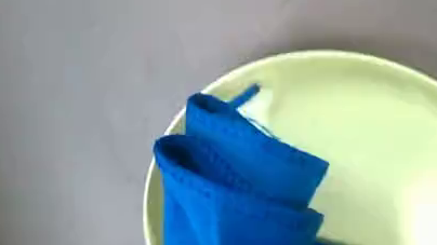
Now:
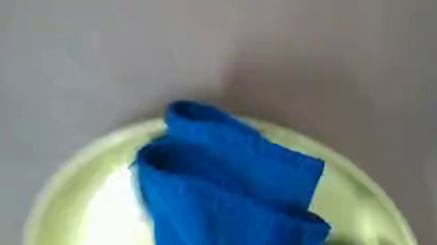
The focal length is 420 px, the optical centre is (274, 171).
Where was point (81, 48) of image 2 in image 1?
[177, 106]
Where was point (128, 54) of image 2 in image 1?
hidden
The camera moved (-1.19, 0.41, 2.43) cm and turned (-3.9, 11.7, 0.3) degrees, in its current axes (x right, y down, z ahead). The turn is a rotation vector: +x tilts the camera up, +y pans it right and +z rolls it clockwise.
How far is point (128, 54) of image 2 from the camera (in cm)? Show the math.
Match in image 1: hidden, so can't triangulate
Depth by eye ≈ 16.8 cm
